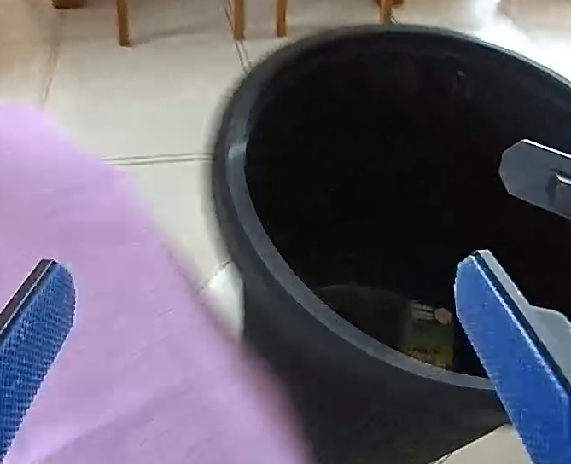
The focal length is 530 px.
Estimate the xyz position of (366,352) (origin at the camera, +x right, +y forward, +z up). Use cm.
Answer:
(2.9, 19.0, -4.5)

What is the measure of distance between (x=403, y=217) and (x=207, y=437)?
1.037ft

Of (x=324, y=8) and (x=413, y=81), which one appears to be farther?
(x=324, y=8)

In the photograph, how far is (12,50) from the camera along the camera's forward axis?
150.9 centimetres

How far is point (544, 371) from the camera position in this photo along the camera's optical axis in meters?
0.079

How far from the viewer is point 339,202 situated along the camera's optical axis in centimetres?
42.8

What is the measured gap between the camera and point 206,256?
111.5 cm

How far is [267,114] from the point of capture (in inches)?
11.87

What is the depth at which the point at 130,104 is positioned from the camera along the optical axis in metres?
1.395

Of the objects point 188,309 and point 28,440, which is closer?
point 28,440

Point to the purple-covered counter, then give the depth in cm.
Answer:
(104, 275), 20.6 cm

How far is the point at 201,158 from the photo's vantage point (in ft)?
4.249

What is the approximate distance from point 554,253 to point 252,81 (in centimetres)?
25.3

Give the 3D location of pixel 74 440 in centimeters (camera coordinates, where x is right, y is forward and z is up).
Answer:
(-7.0, 16.3, -7.5)

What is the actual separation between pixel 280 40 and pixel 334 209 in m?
1.397

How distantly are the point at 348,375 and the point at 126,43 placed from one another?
1627 millimetres

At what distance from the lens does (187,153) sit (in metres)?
1.301

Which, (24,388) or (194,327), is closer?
(24,388)
